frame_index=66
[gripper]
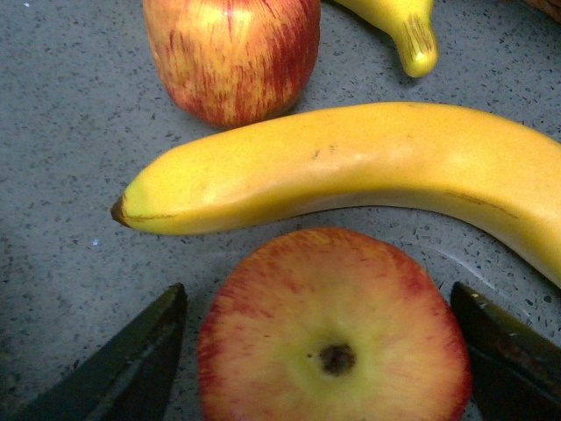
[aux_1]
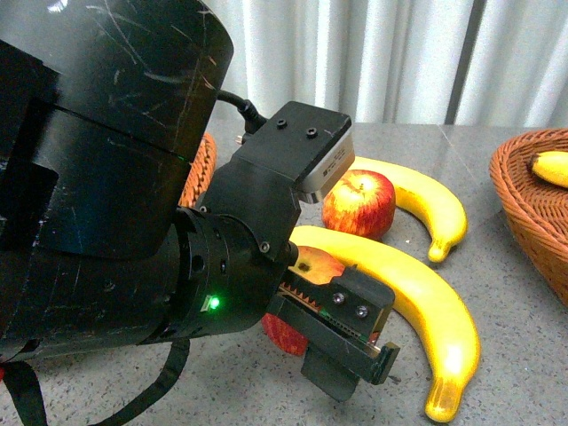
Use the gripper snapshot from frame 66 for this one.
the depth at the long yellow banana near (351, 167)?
0.117 m
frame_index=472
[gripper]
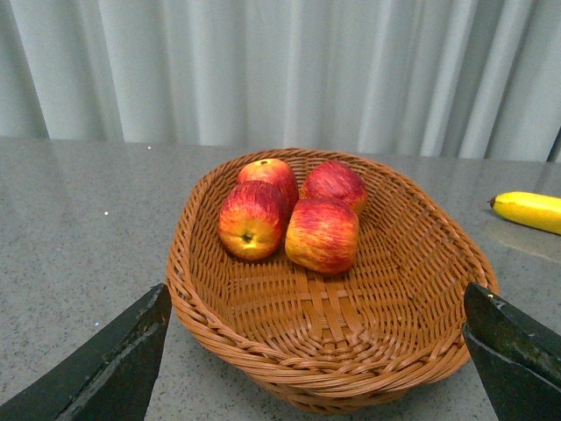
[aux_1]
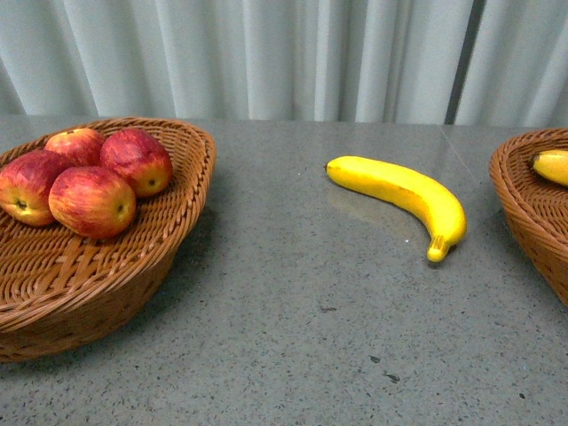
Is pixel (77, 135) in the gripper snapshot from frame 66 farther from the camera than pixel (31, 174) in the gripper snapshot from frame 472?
no
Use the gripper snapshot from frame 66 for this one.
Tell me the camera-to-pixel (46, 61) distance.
0.177 m
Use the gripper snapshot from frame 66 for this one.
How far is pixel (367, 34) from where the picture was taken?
0.182 m
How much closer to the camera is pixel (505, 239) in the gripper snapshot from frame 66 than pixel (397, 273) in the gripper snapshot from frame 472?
0.202 m
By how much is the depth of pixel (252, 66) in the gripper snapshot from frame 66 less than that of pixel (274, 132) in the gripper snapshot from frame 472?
0.556 m
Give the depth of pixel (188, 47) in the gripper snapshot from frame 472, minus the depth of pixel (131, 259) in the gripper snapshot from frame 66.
0.467 m
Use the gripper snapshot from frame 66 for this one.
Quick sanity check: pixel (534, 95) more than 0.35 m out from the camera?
no
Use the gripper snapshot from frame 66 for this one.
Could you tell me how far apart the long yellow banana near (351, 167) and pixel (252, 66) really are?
0.048 m
